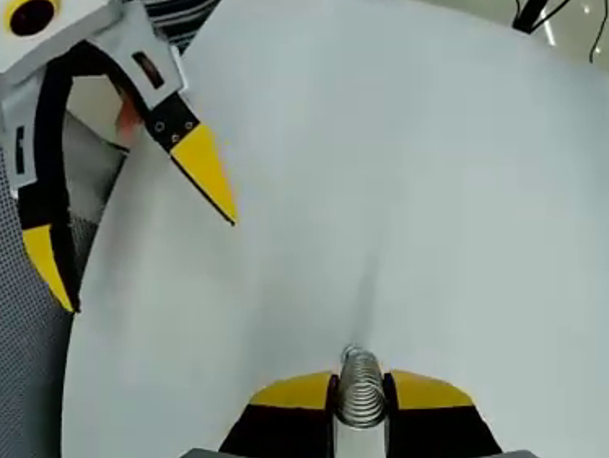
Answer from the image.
1. Compared with the surface at column 212, row 403, is the loose spring at column 362, row 387 farther from the camera?
No
2. Distance from camera: which is greater, the surface at column 183, row 101 or the surface at column 446, row 300?
The surface at column 446, row 300
3. In this picture, how far from the camera is the surface at column 479, row 4?
138.1cm
